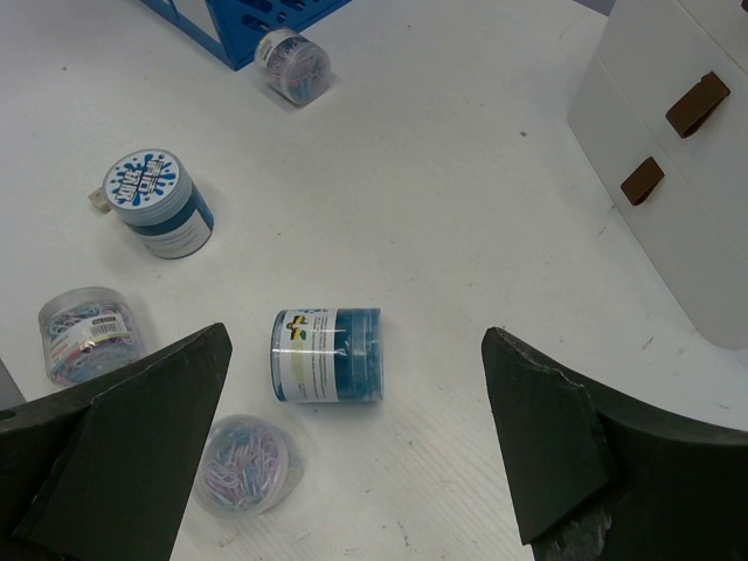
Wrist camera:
- Explaining to a person looking back at the camera: is the blue jar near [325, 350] on their left or right relative to the splash-print lid?
- left
- Which is horizontally closer to the image's left edge, the blue jar or the splash-print lid?
- the splash-print lid
- If this photo were flipped upside down, would the splash-print lid appear below the blue jar?
- yes
